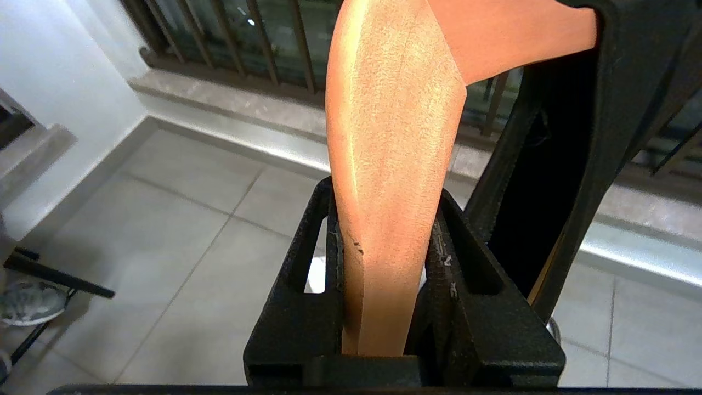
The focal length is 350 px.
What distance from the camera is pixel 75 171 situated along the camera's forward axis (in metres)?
1.31

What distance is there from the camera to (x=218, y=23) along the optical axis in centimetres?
103.6

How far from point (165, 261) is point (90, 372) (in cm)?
36.3

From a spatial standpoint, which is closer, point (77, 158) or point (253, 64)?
point (253, 64)

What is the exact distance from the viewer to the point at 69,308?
1.13 meters

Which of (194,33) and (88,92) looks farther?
(88,92)

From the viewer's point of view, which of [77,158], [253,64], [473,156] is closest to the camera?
[473,156]

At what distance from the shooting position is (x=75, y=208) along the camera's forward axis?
4.357ft

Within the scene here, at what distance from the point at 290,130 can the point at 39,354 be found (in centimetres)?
101.3

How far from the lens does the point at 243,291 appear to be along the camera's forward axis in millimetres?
1104

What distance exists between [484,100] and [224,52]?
0.81 metres

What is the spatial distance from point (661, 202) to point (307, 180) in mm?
1008

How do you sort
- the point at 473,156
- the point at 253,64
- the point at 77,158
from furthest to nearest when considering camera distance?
the point at 77,158 > the point at 253,64 > the point at 473,156

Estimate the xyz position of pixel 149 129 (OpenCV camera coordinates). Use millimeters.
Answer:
(-871, -280, 1500)

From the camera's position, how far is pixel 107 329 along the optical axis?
1.08 metres

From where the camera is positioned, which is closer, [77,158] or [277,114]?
[277,114]

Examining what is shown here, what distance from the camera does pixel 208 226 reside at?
124.7 centimetres

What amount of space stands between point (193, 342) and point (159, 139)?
2.915 feet

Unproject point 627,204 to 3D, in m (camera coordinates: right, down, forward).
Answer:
(0.637, 0.022, 0.830)

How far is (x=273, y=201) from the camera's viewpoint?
1.27 meters

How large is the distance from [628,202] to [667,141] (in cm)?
15.1

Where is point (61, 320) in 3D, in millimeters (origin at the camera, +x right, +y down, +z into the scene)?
(-932, 395, 1113)

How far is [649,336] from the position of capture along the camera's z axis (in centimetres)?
92.2
